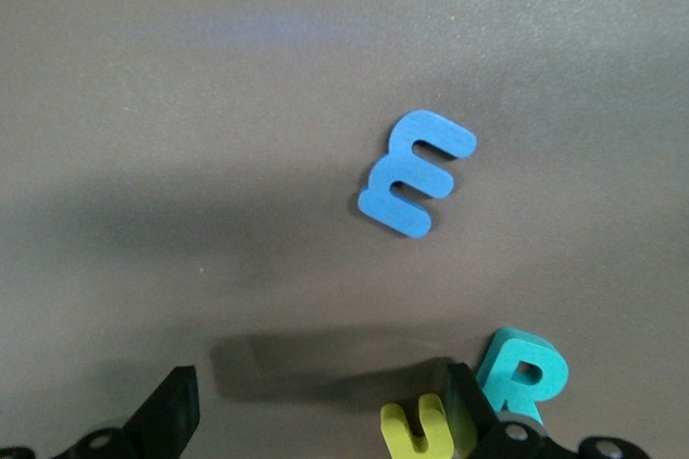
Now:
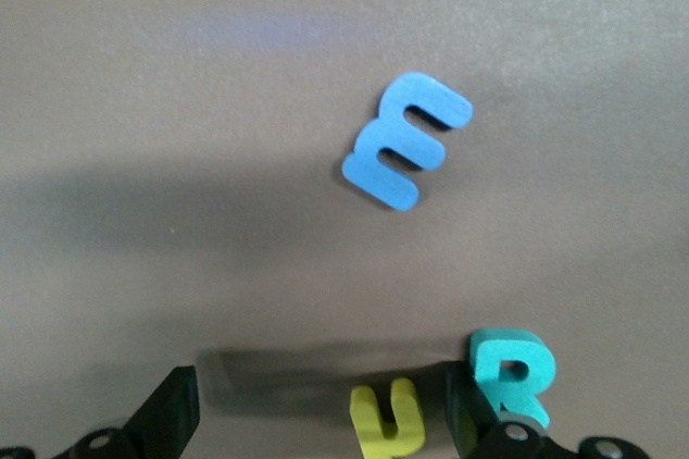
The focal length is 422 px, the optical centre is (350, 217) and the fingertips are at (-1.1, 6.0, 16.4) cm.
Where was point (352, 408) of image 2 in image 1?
[383, 424]
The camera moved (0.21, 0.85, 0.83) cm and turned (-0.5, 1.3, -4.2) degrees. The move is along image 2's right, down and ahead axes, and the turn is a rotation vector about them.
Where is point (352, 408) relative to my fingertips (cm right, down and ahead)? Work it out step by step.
Match in image 1: (383, 424)
Lens distortion: small
Without the rotation = (383, 424) rotated by (0.5, -1.3, 4.2) degrees = (358, 421)
Shift in y = 421 − 408 = 13 px
Pixels from centre = 421 − 217 = 204 px
Depth = (focal length × move down − pixels from centre × move ahead) ÷ shift = (422 × 0.85 − 204 × 0.83) ÷ 13 = (358.7 − 169.32) ÷ 13 = 189.38 ÷ 13 = 14.6 cm
Right of the camera = (x − centre x) × depth ÷ focal length = (352 − 350) × 14.6 ÷ 422 = 0.1 cm
Down from the camera = (y − centre y) × depth ÷ focal length = (408 − 217) × 14.6 ÷ 422 = 6.6 cm
Offset = (right, down, depth) − fingertips = (0.1, 6.6, 14.6) − (-1.1, 6.0, 16.4) = (1.2, 0.6, -1.8) cm
Between the fingers? yes
